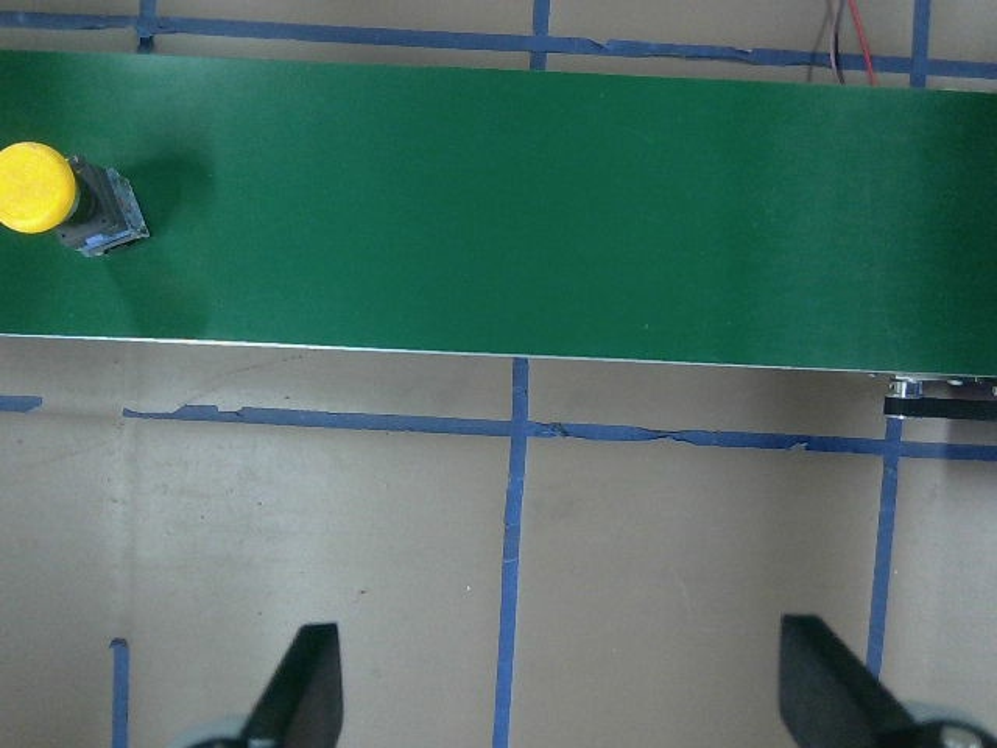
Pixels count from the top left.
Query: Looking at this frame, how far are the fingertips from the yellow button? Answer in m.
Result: 0.302 m.
